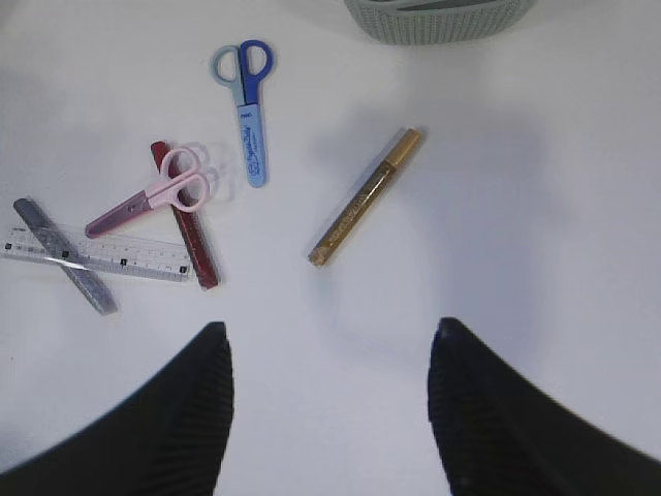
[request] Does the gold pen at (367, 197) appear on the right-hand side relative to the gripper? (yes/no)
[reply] Yes.
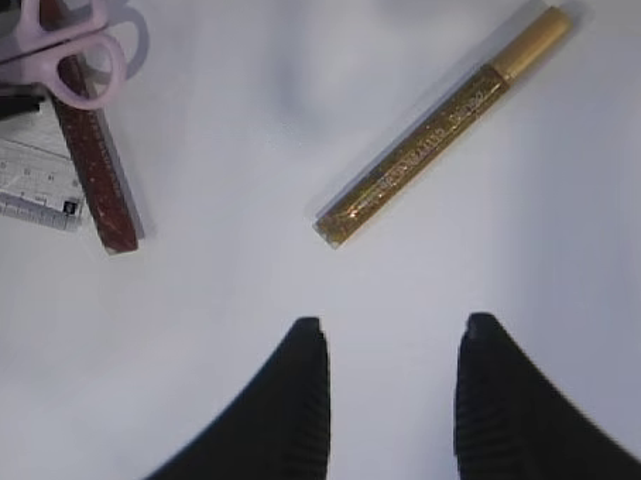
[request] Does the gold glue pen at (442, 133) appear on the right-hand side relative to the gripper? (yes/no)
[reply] Yes.
